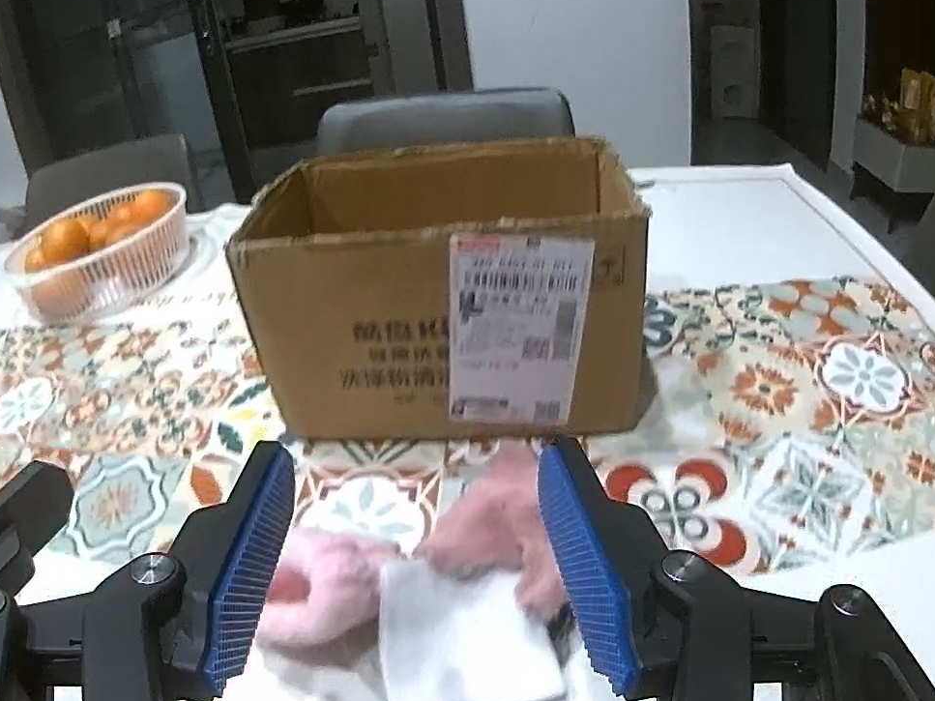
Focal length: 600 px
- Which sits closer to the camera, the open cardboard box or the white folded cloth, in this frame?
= white folded cloth
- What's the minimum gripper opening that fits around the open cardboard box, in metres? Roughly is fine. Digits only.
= 0.22
